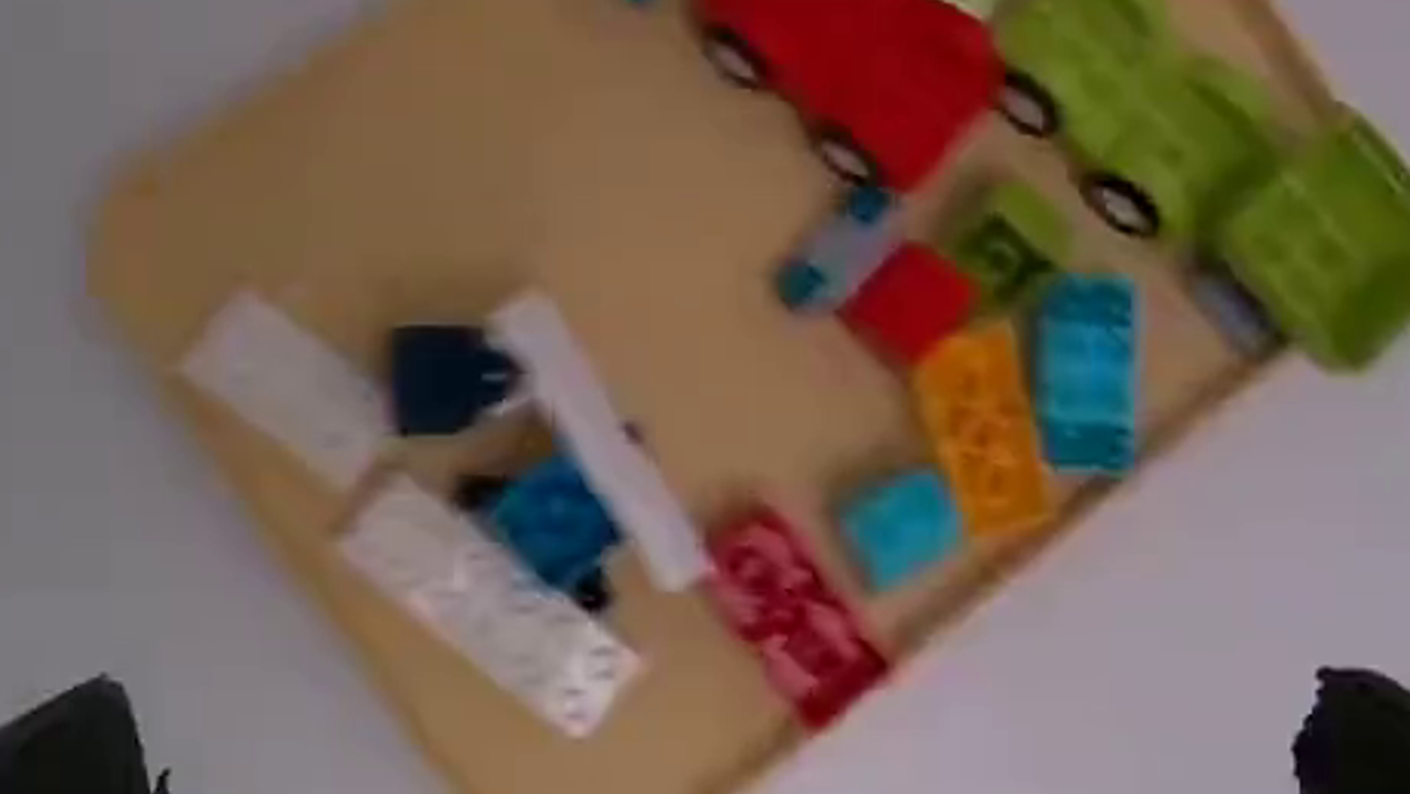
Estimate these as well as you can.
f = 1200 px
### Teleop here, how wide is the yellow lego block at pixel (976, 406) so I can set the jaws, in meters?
0.033 m

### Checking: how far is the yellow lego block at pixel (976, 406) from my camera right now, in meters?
0.383 m

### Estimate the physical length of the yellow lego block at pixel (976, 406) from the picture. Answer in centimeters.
6.5 cm

